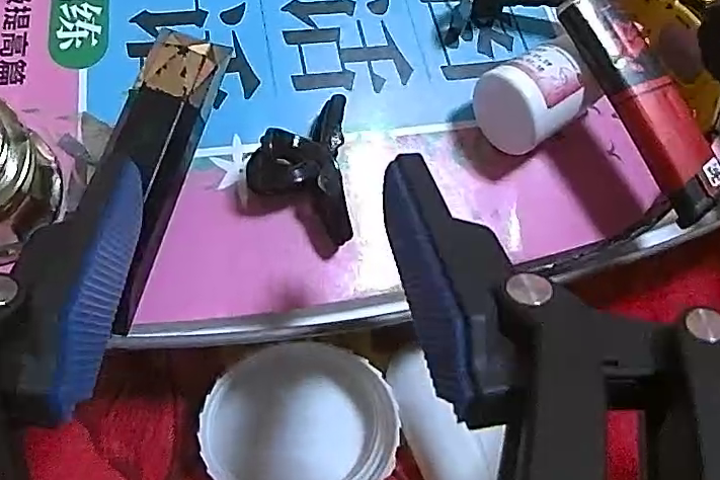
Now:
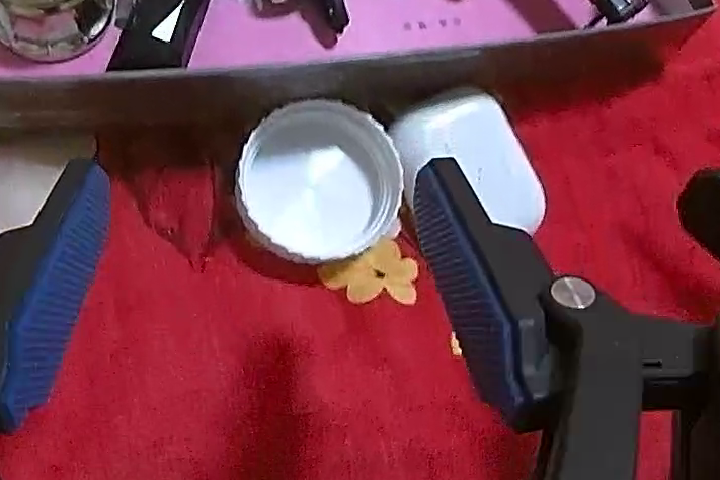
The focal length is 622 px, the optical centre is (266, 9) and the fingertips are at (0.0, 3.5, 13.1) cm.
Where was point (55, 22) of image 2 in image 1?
out of view
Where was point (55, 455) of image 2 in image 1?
out of view
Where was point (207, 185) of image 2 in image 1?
[168, 417]
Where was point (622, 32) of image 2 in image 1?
[698, 237]
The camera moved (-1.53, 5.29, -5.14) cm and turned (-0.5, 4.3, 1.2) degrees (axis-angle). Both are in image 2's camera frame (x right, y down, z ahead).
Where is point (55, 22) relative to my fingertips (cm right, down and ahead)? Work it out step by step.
Match in image 1: out of view, so can't triangulate
Depth by eye ≈ 18.4 cm
Right of the camera ≈ -6.5 cm
Down from the camera ≈ 0.4 cm
From the fingertips = (right, down, depth) - fingertips = (-6.5, 0.4, 18.4) - (0.0, 3.5, 13.1) = (-6.5, -3.1, 5.3) cm
If I closed now, would that point be between the fingertips? no
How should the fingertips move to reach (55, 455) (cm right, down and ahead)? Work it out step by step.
Match in image 1: out of view, so can't triangulate
Depth by eye ≈ 12.6 cm
Right of the camera ≈ -5.6 cm
Down from the camera ≈ 11.8 cm
From the fingertips = (right, down, depth) - fingertips = (-5.6, 11.8, 12.6) - (0.0, 3.5, 13.1) = (-5.6, 8.3, -0.5) cm
If I closed now, would that point be between the fingertips? no
